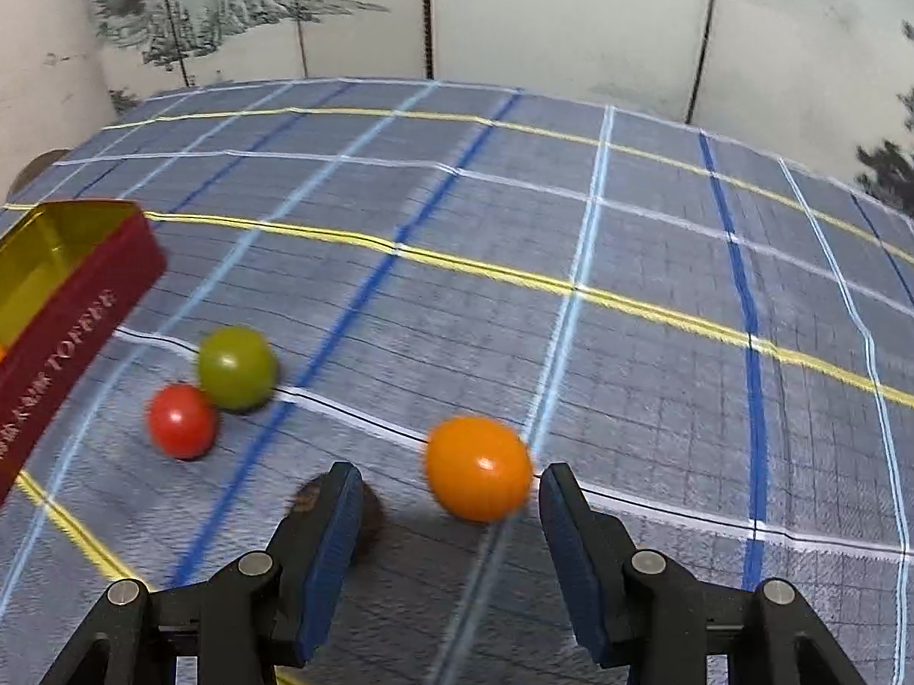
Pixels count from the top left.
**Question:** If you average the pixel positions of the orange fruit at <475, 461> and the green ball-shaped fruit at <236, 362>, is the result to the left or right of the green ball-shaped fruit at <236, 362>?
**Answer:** right

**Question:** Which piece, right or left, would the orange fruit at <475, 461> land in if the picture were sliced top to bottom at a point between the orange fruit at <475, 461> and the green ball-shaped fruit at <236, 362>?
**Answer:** right

